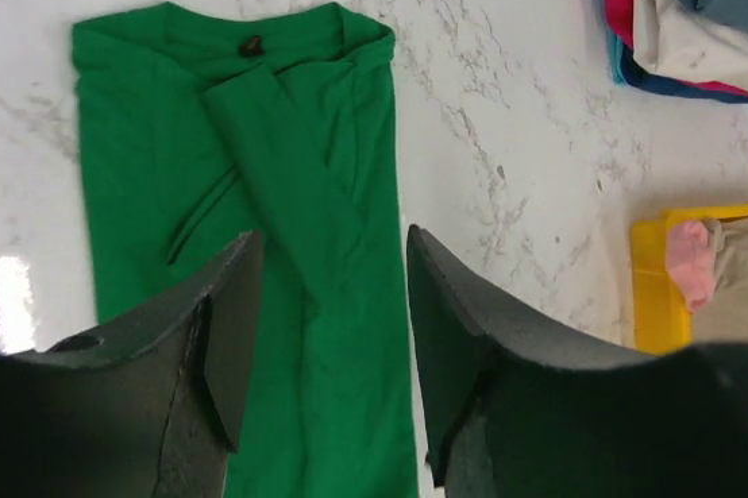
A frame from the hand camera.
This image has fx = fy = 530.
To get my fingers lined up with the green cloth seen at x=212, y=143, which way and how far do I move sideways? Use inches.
Close to 3.5 in left.
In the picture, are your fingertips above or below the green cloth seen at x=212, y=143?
In the picture, the fingertips are below the green cloth seen at x=212, y=143.
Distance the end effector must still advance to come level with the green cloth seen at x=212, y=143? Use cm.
The green cloth seen at x=212, y=143 is 18.0 cm ahead.
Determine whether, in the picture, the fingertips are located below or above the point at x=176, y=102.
The fingertips appear below the point at x=176, y=102 in the picture.
